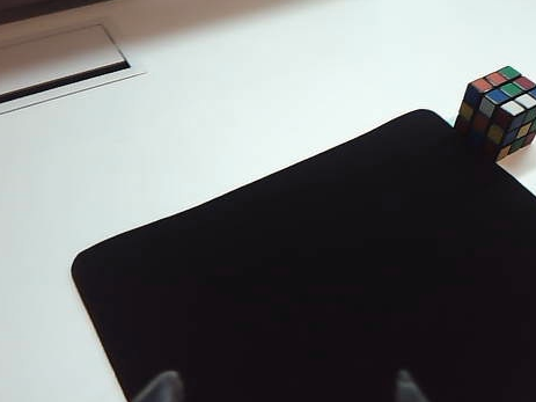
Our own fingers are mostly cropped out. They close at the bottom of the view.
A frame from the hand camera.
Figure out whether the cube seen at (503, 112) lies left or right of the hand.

The answer is right.

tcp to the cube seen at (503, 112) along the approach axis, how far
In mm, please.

The cube seen at (503, 112) is 382 mm ahead.

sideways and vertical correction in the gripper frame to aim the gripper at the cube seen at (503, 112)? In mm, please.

Go 155 mm to the right and 94 mm down.

